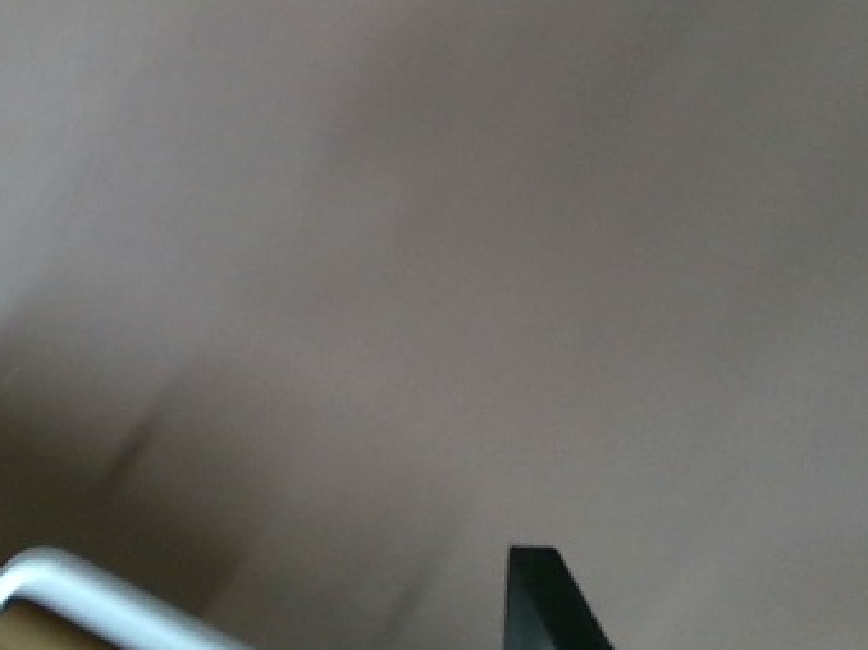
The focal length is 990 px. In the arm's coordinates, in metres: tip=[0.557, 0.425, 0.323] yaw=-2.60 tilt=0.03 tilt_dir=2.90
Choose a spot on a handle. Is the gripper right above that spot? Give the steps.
Handle: at (65, 584)
Going straight down, the gripper lands at: (249, 243)
Error right in the picture: about -0.066 m
Error up in the picture: about -0.098 m
Picture right, in the arm's axes = (cos(yaw), sin(yaw)) = (cos(-2.60), sin(-2.60)) = (-0.857, -0.516)
Picture up, in the arm's axes = (-sin(yaw), cos(yaw)) = (0.516, -0.857)
Move = error right * picture right + error up * picture up = -0.066 * (-0.857, -0.516) + (-0.098) * (0.516, -0.857) = (0.006, 0.118) m
Goal = tip + move = (0.557, 0.425) + (0.006, 0.118) = (0.563, 0.543) m
Length of the move = sqrt(0.006^2 + 0.118^2) = 0.118 m
Lined up (within 0.02 m)? 0.118 >= 0.02, so no
